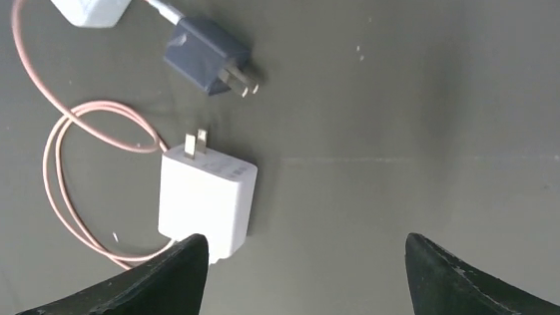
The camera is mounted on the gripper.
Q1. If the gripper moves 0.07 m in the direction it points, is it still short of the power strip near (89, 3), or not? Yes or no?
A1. Yes

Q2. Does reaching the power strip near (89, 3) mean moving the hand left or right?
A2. Left

